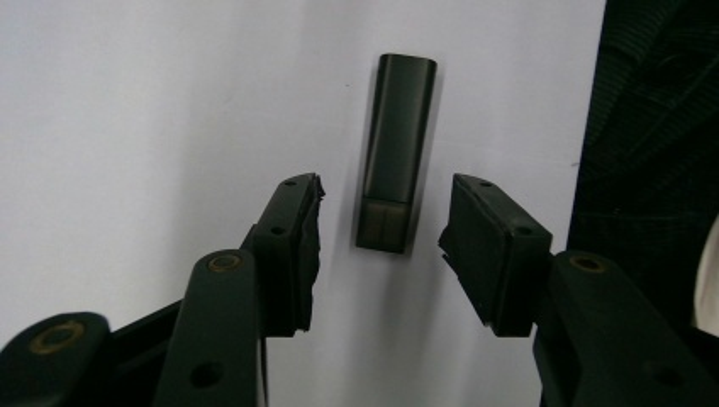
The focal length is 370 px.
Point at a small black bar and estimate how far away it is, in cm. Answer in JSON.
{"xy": [394, 153], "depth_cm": 11.5}
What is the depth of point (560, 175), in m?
0.122
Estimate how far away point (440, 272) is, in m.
0.124
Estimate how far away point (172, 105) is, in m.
0.126
